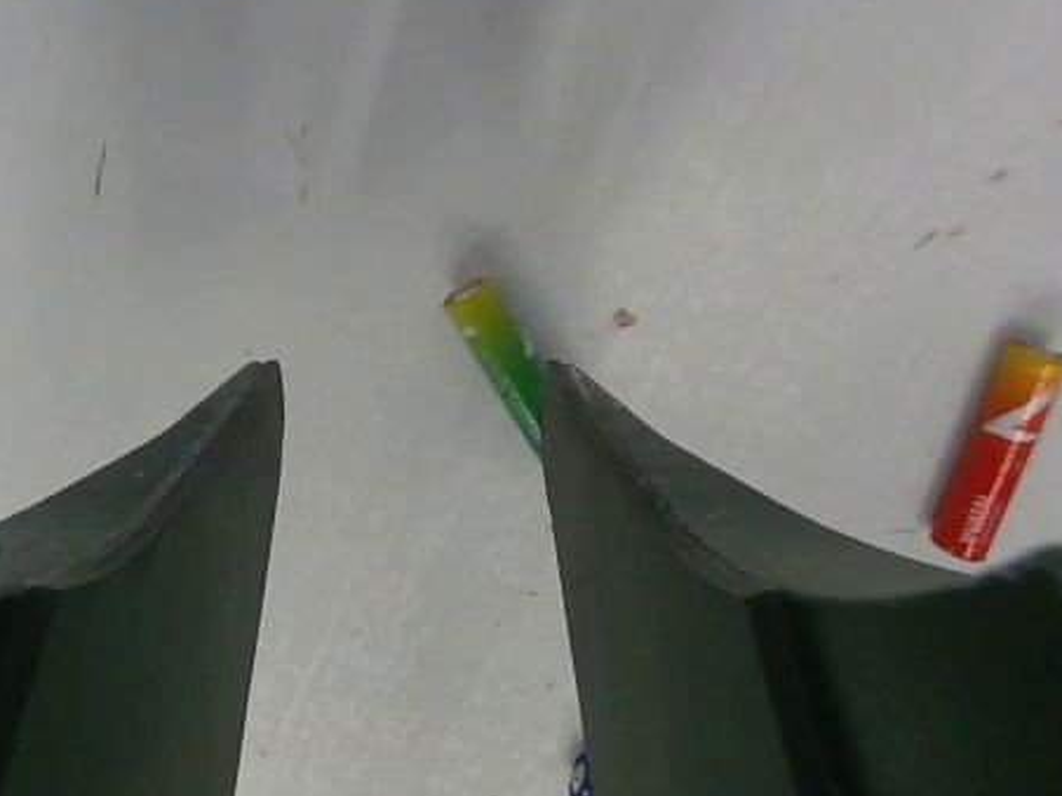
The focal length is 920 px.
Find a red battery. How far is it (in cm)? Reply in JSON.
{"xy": [1025, 386], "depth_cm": 16.5}
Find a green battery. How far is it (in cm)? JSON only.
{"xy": [478, 306], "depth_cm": 17.6}
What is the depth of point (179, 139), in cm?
17.4
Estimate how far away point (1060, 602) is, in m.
0.03
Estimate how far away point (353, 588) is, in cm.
20.0
